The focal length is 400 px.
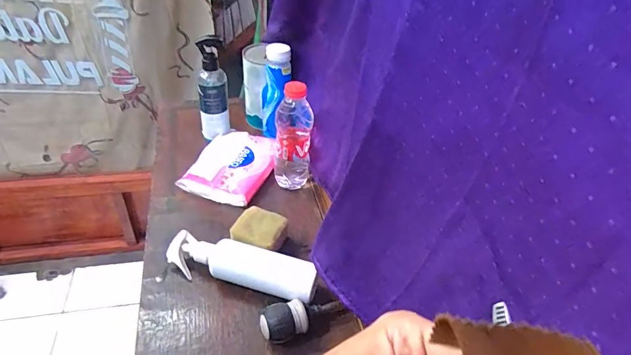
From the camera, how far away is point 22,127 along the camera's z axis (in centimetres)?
136.9

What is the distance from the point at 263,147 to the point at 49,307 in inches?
52.93

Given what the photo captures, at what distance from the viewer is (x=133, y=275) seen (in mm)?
1628

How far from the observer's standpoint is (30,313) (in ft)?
4.87

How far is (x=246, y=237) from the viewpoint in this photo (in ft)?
1.73

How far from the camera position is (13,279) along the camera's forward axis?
1.60m

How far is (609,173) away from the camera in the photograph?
160 millimetres

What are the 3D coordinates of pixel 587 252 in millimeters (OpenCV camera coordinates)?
(119, 33, 175)

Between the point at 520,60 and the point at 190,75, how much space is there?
1.41 m

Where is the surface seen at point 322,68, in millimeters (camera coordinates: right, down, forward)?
(10, -156, 572)

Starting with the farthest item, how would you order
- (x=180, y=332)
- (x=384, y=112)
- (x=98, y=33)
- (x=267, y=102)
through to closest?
1. (x=98, y=33)
2. (x=267, y=102)
3. (x=180, y=332)
4. (x=384, y=112)

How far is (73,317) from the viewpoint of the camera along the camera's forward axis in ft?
4.94

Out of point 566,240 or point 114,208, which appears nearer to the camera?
point 566,240

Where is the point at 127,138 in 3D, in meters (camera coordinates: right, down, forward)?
(-0.677, -0.141, 1.442)

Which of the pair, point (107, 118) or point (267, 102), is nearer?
point (267, 102)

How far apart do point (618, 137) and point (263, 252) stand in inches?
16.22

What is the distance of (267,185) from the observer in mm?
672

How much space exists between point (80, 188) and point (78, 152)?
0.14 meters

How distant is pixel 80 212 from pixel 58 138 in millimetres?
322

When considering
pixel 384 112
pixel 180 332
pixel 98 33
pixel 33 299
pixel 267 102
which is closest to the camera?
pixel 384 112

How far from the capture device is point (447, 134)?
289mm

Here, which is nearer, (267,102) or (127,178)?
(267,102)

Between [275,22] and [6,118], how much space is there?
3.982 ft
